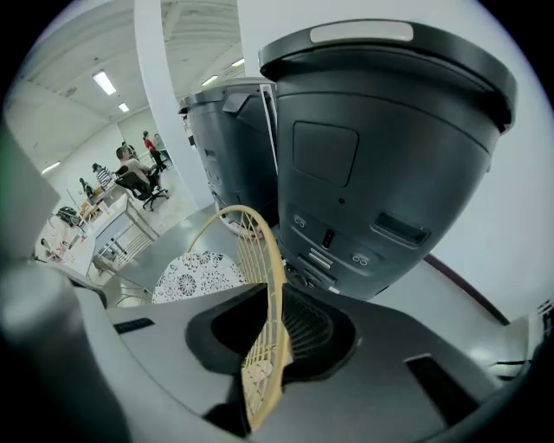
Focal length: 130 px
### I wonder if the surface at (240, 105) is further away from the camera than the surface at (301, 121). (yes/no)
yes

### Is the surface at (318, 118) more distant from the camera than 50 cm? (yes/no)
no

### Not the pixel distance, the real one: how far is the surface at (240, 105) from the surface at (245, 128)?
11.3 cm

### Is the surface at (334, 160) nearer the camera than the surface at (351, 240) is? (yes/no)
yes

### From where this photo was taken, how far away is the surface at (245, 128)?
56.8 cm

